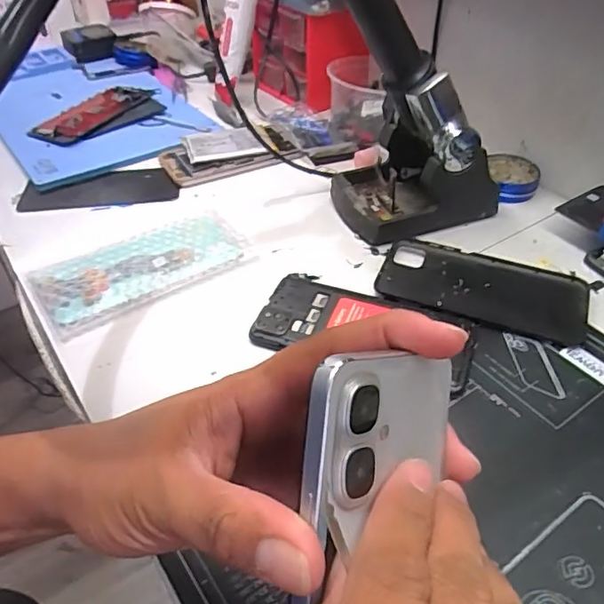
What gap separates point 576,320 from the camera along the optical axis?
417 millimetres

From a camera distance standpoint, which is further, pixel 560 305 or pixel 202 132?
pixel 202 132

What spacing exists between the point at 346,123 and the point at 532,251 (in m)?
0.275

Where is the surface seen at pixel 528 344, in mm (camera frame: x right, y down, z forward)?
(166, 31, 405)

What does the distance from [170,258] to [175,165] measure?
0.171 meters

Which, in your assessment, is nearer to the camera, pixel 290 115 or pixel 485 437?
pixel 485 437

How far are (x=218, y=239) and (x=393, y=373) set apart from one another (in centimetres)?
32.8

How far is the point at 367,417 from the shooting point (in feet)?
0.563

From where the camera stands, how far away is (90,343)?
415 mm

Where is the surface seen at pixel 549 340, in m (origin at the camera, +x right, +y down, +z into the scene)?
(0.182, 0.028, 0.406)

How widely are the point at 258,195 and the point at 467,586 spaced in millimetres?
454

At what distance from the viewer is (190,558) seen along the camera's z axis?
0.283 m

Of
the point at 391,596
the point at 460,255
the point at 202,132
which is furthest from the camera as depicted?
the point at 202,132

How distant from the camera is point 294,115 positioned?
66.3 centimetres

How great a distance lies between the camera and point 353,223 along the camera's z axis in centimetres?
49.9

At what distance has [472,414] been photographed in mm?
356

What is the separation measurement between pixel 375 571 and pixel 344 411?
4.4 centimetres

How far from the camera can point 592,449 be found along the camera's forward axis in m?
0.341

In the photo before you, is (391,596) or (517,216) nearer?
(391,596)

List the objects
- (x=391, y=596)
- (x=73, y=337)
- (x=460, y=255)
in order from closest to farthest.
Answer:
1. (x=391, y=596)
2. (x=73, y=337)
3. (x=460, y=255)

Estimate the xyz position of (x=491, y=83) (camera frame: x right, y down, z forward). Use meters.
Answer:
(0.207, -0.238, 0.604)

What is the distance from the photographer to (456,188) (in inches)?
19.20

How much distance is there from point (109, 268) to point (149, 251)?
36mm
